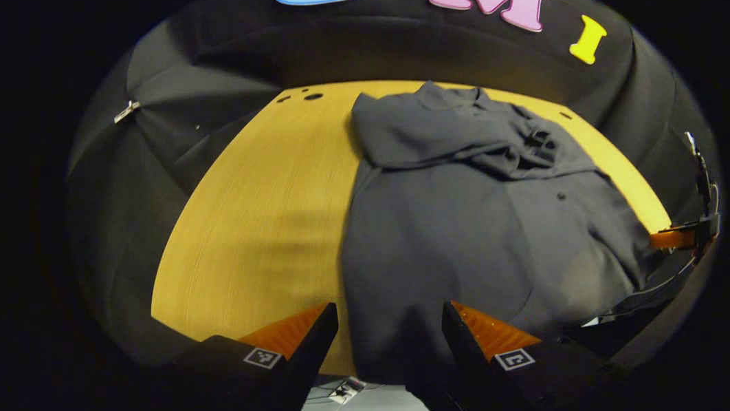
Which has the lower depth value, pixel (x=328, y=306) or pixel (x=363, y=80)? pixel (x=328, y=306)
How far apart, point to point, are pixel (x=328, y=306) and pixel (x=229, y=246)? 16.3cm
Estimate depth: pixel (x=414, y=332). 14.4cm
